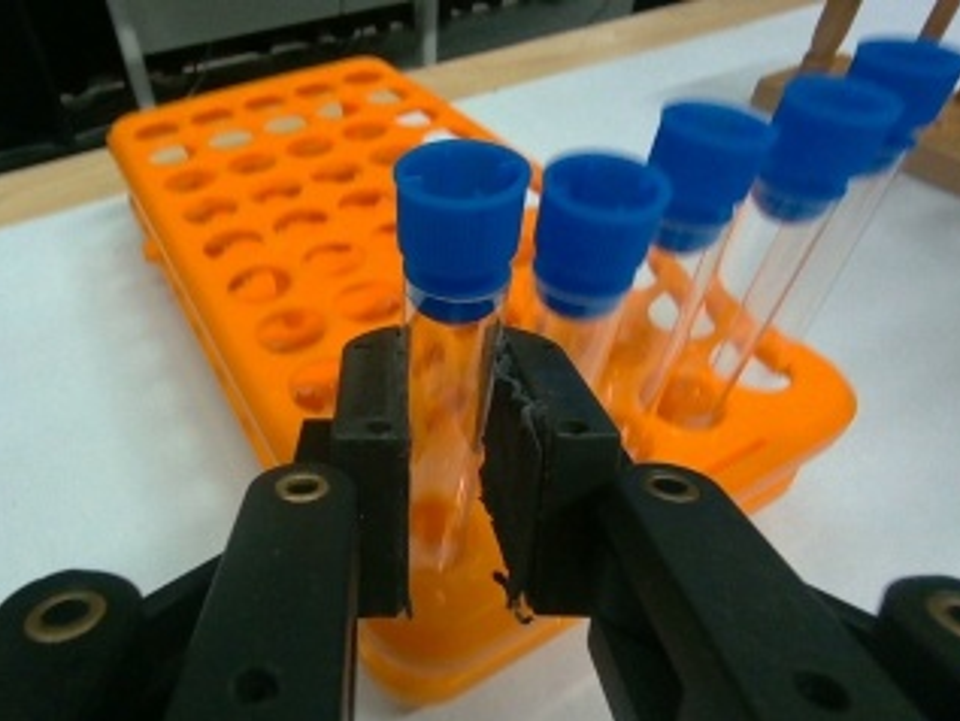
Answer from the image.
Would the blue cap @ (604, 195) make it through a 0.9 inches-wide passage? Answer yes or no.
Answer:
Yes
